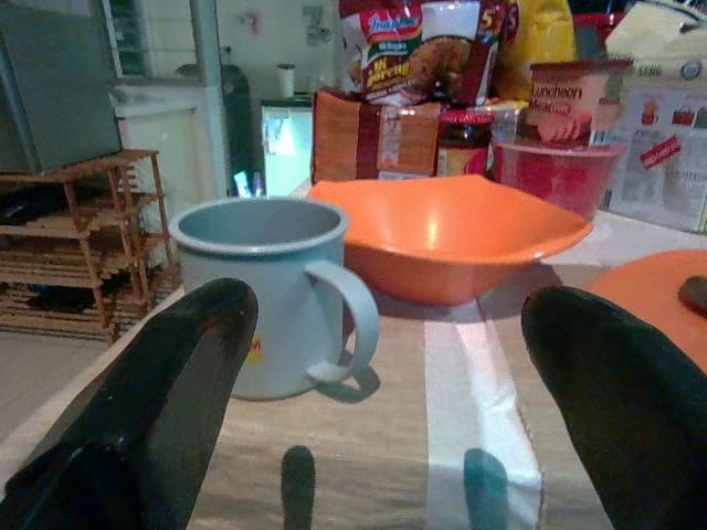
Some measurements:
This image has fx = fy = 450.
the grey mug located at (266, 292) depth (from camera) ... 19 cm
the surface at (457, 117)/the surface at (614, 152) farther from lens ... the surface at (457, 117)
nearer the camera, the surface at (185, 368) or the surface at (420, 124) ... the surface at (185, 368)
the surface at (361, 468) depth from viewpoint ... 19 cm
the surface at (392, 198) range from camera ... 39 cm
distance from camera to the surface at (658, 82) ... 44 cm
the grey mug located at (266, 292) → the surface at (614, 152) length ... 38 cm
